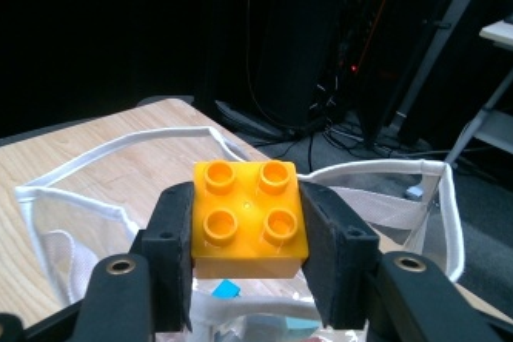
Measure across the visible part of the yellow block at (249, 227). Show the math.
True span ≈ 3.8 cm
Opposite edges: (249, 162), (249, 278)
Span in the image = 278 - 162 = 116 px
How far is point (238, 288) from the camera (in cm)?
32.8
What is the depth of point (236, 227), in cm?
9.1
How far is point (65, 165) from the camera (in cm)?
29.2
